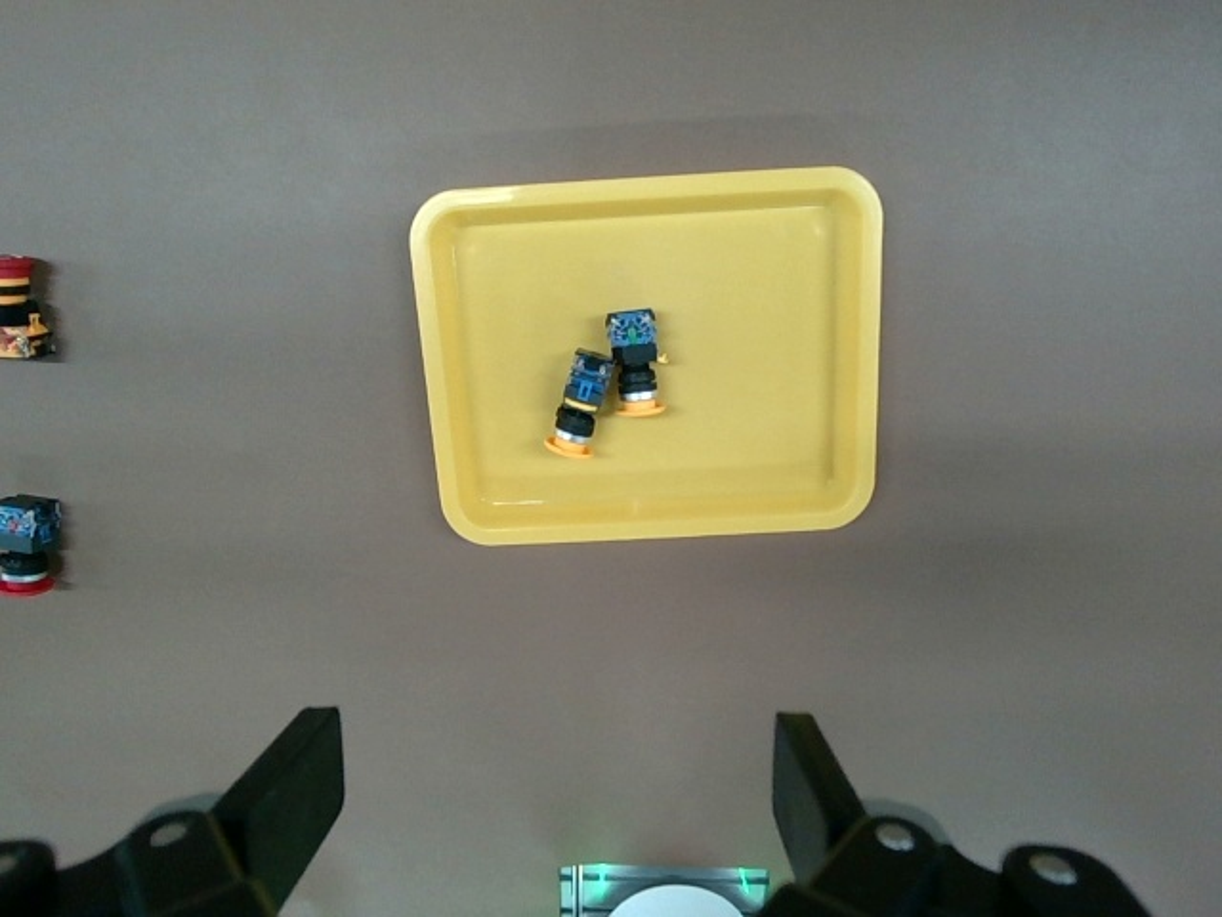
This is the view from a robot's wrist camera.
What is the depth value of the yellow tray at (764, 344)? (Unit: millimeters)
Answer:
About 566 millimeters
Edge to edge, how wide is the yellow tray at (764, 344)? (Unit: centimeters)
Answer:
About 33.5 centimeters
